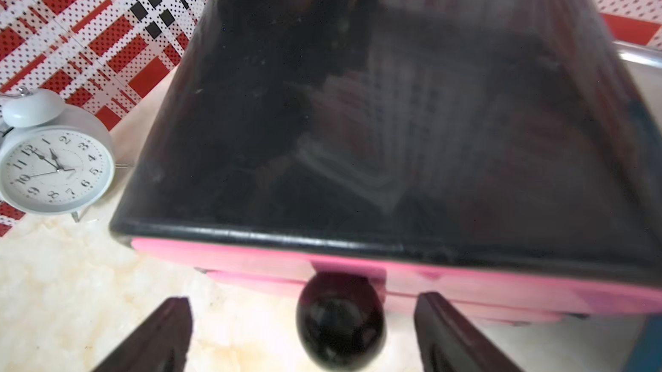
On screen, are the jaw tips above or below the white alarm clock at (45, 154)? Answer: Below
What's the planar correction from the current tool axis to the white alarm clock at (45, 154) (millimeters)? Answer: Left by 274 millimeters, then down by 49 millimeters
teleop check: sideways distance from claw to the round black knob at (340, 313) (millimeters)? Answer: Right by 12 millimeters
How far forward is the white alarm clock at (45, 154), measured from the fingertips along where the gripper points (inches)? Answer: 8.2 inches
